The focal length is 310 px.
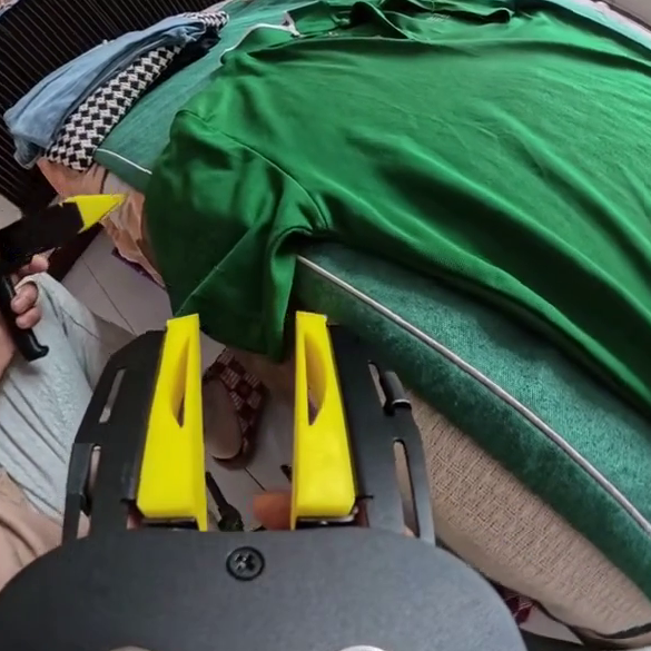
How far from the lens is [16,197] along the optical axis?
627 millimetres

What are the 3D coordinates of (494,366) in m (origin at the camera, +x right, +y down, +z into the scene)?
(0.089, 0.020, 0.153)

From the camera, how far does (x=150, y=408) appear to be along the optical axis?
0.236 ft

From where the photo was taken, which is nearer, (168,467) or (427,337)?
(168,467)

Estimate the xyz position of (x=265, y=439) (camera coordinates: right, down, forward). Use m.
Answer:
(-0.114, 0.226, 0.591)

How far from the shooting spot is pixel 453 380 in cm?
15.4

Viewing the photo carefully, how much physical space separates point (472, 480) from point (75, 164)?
0.663 metres

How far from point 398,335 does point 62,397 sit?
1.002ft

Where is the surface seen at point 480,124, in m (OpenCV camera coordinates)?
(0.138, -0.164, 0.220)

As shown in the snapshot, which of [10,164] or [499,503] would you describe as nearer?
[499,503]

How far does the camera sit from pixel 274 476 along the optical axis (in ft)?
1.838

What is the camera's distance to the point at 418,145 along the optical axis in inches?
8.52

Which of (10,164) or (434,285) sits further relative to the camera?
(10,164)

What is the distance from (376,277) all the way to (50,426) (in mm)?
309

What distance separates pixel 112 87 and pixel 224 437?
2.262ft

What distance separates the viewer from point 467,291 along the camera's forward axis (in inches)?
6.69

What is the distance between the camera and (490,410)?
144 mm

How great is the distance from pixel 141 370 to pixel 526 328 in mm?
184

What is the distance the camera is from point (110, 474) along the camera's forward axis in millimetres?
55

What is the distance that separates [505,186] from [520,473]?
179 mm

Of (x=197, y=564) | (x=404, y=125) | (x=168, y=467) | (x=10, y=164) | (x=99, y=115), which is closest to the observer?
(x=197, y=564)

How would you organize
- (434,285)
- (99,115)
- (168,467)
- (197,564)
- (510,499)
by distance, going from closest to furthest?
(197,564) < (168,467) < (510,499) < (434,285) < (99,115)

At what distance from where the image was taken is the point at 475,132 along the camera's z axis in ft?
0.714
